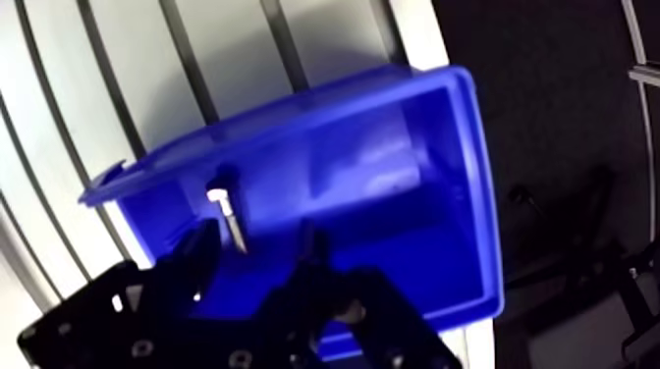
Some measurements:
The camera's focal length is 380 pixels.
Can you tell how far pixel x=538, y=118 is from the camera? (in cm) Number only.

105

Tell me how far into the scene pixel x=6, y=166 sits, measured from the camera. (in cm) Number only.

20

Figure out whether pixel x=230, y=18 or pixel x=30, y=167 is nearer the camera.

pixel x=230, y=18

